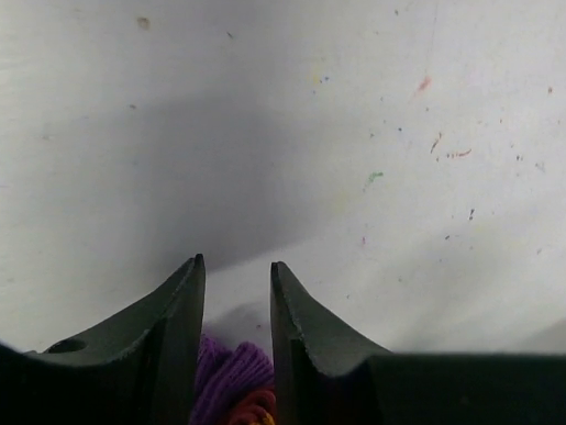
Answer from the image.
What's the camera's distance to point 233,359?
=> 17.7cm
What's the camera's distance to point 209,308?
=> 16.9cm
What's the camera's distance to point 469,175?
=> 20.0cm
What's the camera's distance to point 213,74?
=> 12.8cm
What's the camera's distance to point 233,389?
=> 17.6cm
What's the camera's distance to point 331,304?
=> 20.0cm
